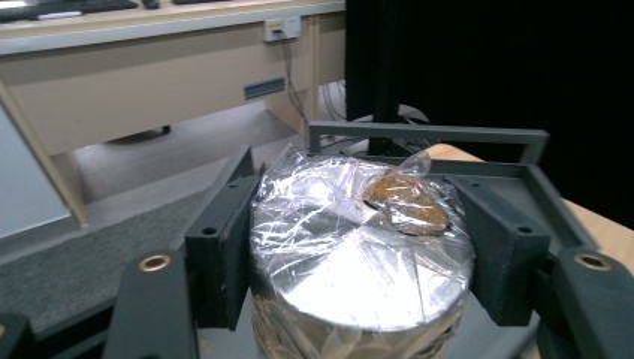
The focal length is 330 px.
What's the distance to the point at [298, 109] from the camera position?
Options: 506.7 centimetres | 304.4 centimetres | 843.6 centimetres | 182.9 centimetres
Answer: 182.9 centimetres
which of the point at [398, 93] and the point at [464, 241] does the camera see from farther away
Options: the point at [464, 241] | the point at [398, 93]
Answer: the point at [398, 93]
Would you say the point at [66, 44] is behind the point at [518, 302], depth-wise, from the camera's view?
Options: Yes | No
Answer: Yes
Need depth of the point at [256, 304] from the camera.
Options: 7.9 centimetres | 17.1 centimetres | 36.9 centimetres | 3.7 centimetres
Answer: 7.9 centimetres
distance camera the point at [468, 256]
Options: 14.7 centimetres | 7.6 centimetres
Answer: 7.6 centimetres
